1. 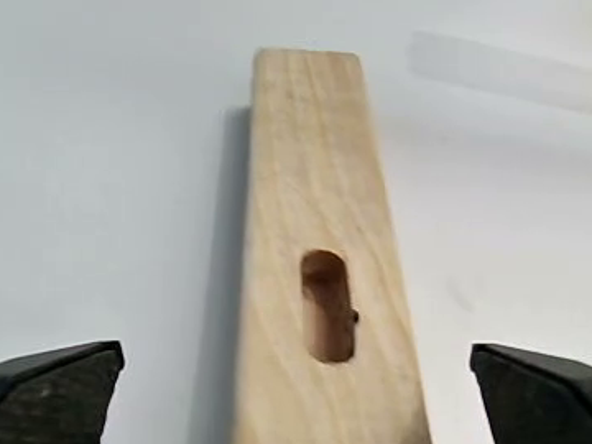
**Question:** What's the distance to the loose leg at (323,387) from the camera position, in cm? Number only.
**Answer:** 9

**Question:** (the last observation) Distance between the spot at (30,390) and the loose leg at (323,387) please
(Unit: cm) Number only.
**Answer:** 5

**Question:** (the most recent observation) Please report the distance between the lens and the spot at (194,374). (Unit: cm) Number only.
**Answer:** 11

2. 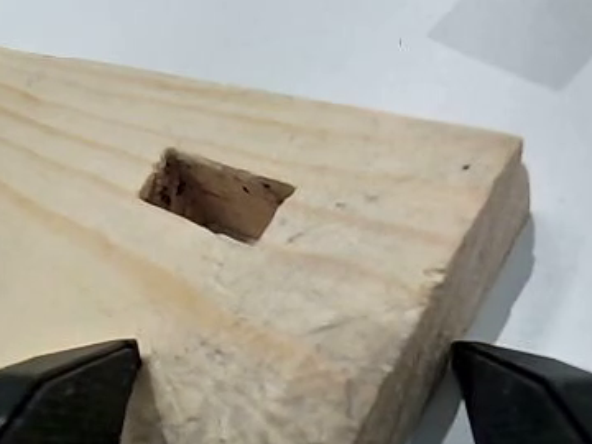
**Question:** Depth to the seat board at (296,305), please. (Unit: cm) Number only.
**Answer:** 9

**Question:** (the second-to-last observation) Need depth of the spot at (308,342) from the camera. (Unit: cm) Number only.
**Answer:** 10

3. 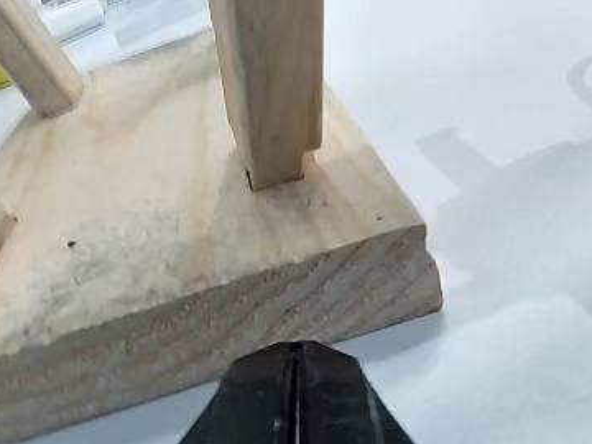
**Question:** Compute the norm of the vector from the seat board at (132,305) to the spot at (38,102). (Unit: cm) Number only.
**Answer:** 20

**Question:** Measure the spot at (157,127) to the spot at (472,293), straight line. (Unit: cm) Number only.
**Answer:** 14

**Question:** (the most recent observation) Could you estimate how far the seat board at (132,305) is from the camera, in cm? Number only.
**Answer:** 10

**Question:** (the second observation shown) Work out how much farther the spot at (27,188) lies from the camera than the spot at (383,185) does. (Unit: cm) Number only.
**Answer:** 4

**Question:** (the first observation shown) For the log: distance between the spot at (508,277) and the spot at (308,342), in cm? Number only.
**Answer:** 7

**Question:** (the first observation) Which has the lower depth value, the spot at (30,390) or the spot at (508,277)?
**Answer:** spot at (30,390)

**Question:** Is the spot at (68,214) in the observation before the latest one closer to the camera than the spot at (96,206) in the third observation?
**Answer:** yes

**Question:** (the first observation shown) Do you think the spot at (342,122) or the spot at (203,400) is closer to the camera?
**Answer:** spot at (203,400)

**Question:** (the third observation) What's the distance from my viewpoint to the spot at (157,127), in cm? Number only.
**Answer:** 20

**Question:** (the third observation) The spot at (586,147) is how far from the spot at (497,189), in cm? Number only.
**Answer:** 3

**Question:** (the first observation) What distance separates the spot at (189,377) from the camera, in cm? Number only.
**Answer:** 11

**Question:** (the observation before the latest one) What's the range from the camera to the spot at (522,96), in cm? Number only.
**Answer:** 13

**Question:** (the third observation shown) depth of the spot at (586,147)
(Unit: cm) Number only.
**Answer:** 15

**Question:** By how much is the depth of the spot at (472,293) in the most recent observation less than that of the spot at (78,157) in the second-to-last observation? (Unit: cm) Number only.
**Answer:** 3

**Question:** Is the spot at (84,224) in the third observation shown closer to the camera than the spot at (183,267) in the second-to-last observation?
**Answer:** no

